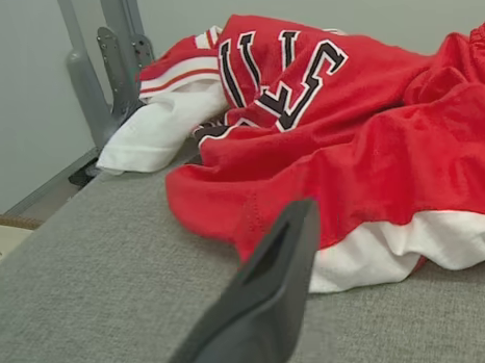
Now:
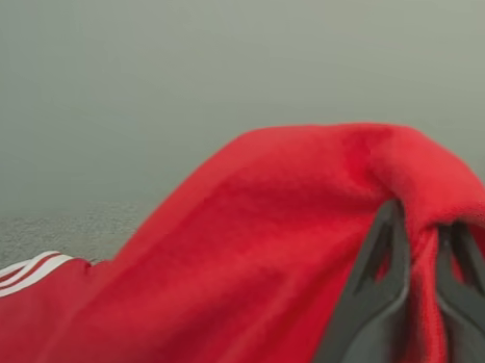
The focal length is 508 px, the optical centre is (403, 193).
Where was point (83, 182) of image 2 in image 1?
hidden
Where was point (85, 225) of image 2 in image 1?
hidden
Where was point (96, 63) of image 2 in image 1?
[362, 0]
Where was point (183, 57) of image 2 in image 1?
out of view
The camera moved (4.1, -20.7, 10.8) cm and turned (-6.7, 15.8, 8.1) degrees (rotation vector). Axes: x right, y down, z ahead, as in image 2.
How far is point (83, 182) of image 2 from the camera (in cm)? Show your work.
Match in image 1: hidden, so can't triangulate
Estimated depth: about 69.0 cm
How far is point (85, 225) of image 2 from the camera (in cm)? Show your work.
Match in image 1: hidden, so can't triangulate
Estimated depth: about 37.1 cm
